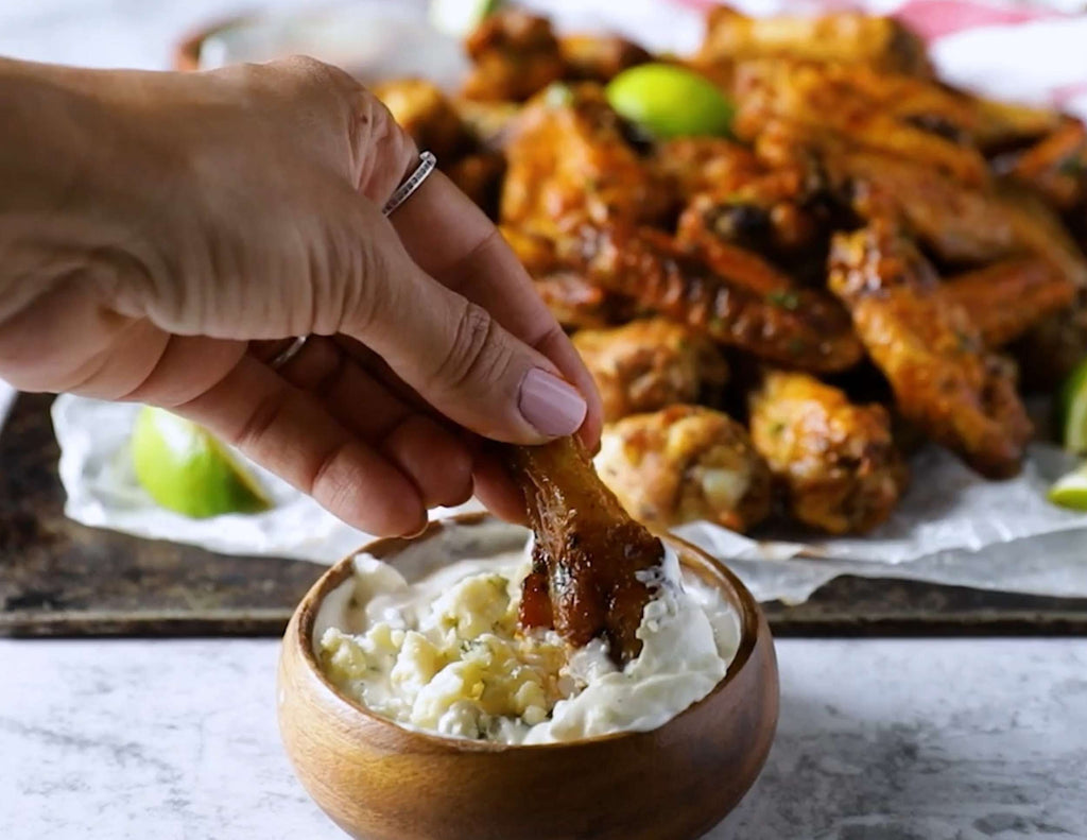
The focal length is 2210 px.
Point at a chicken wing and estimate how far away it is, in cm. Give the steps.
Location: (718, 300)
Edge pixels: (570, 243), (859, 356)
Apparent size = √((859 − 570)² + (356 − 243)²) = 310 px
Real size ≈ 9.1 cm
Distance = focal length × real size / apparent size = 2210 × 9.1 / 310 = 64.9 cm
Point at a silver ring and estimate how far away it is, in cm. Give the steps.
Location: (411, 182)
Edge pixels: (385, 213), (433, 155)
Apparent size = √((433 − 385)² + (213 − 155)²) = 75 px
Real size ≈ 1.8 cm
Distance = focal length × real size / apparent size = 2210 × 1.8 / 75 = 53.0 cm
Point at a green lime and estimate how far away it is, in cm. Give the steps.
Location: (190, 468)
Edge pixels: (133, 429), (258, 512)
Apparent size = √((258 − 133)² + (512 − 429)²) = 150 px
Real size ≈ 4.3 cm
Distance = focal length × real size / apparent size = 2210 × 4.3 / 150 = 63.4 cm
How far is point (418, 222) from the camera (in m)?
0.521
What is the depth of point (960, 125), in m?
0.754
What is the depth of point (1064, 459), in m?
0.659
